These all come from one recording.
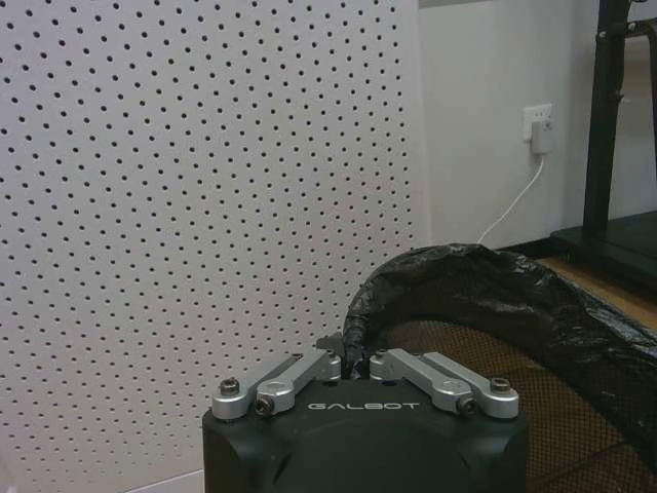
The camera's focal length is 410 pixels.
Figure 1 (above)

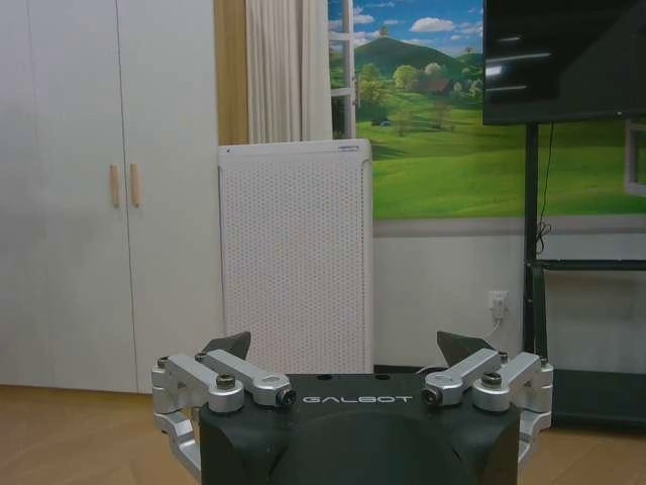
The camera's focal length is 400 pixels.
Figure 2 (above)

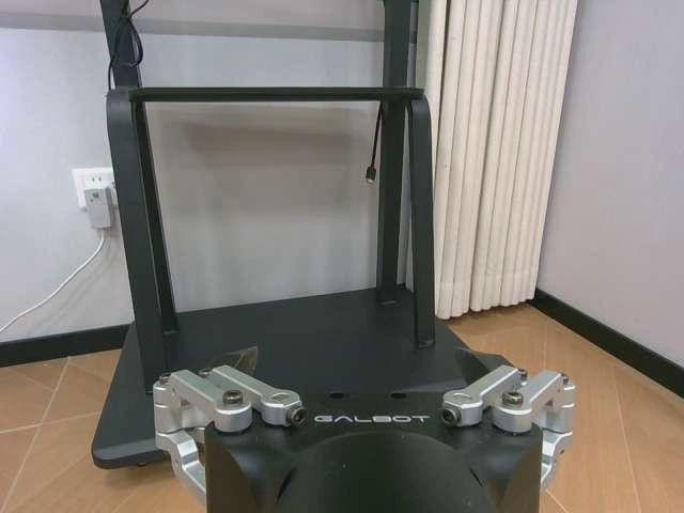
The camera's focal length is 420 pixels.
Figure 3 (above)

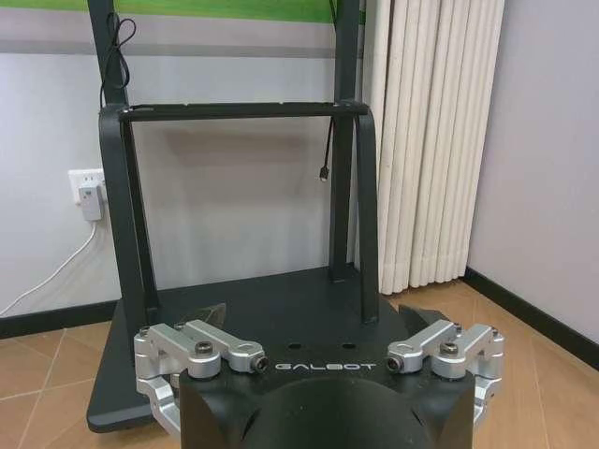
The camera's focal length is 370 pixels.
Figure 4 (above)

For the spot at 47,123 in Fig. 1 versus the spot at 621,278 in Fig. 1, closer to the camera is the spot at 47,123 in Fig. 1.
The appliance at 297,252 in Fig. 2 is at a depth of 142.2 centimeters.
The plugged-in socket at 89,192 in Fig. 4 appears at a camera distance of 87.8 centimeters.
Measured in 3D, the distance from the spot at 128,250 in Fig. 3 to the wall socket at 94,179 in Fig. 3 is 29.5 centimeters.
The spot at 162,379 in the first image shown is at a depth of 44.9 centimeters.
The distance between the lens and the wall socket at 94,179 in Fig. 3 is 87.1 centimeters.
